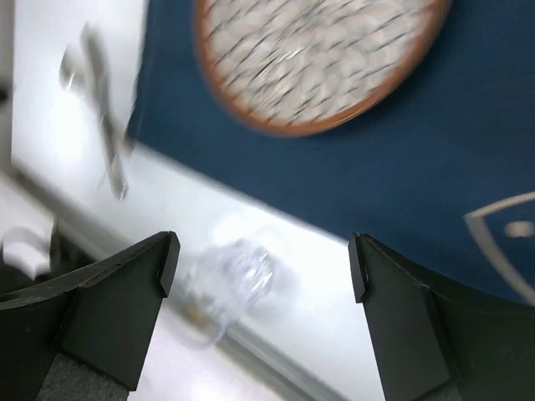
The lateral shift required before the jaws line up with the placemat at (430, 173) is 12.6 centimetres to the right.
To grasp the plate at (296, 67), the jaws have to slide right.
